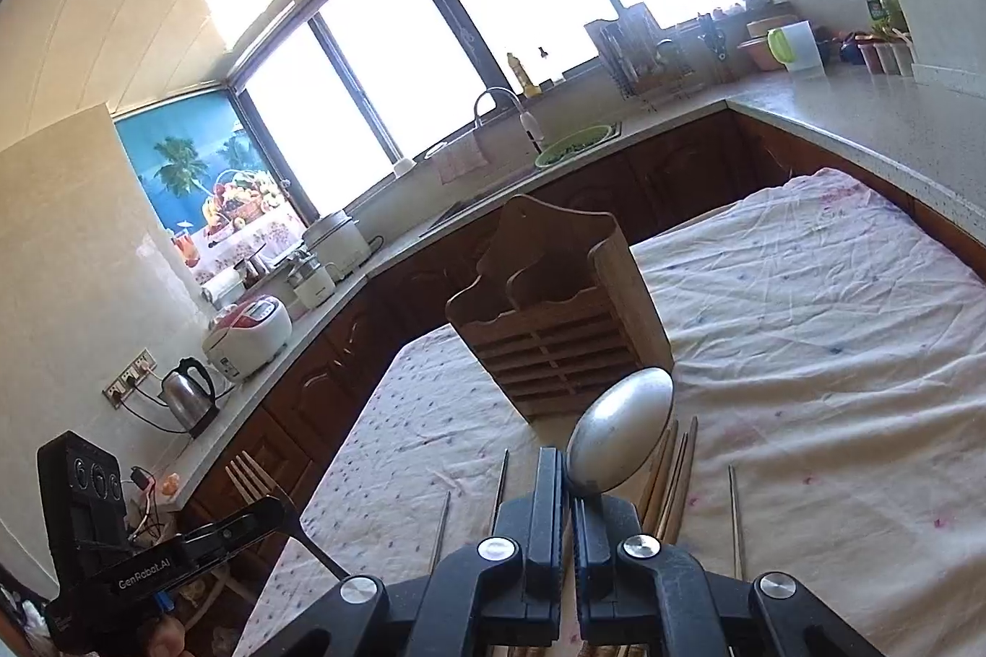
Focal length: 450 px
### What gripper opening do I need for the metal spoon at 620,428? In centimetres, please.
2.0 centimetres

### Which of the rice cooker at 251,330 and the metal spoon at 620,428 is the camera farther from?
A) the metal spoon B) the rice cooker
B

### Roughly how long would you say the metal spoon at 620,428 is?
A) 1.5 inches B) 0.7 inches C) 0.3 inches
A

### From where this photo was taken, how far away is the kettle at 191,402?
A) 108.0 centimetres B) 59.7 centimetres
A

